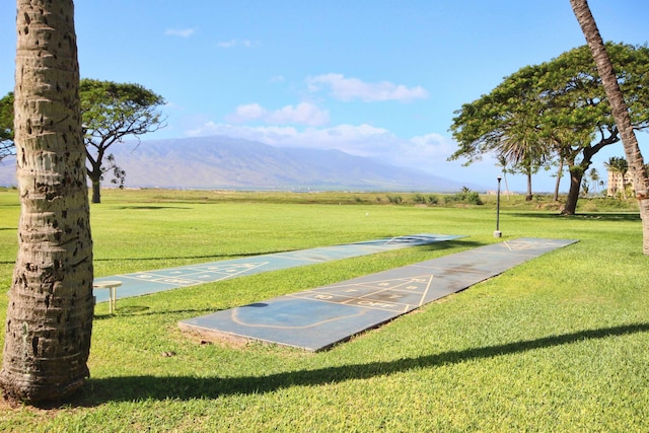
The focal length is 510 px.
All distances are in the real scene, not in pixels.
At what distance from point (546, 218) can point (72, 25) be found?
3567 cm

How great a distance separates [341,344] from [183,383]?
6.67 ft

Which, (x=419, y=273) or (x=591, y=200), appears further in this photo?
(x=591, y=200)

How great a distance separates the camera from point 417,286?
10.1 meters

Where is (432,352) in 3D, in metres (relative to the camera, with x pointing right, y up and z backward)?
(1.23, -1.55, -5.87)

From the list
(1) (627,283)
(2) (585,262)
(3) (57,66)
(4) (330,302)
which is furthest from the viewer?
(2) (585,262)

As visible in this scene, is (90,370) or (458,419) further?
(90,370)

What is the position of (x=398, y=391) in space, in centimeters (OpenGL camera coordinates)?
(67, -160, -470)

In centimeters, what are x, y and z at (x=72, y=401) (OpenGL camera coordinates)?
(-214, -157, -437)

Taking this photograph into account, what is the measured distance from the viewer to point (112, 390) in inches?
184

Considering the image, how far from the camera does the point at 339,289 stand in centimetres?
955

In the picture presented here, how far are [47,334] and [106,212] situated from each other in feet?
114

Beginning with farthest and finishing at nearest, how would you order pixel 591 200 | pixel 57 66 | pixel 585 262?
pixel 591 200, pixel 585 262, pixel 57 66

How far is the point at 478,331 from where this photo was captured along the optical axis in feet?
22.4

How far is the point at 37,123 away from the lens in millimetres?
3932

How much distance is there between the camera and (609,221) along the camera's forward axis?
1291 inches

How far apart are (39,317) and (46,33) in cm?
219

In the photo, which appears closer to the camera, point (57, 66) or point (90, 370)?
point (57, 66)

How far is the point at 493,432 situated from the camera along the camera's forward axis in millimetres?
3965

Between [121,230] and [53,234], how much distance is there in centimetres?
1958

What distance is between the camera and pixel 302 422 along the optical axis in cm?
410

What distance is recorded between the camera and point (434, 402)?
449 centimetres

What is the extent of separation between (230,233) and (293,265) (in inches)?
359
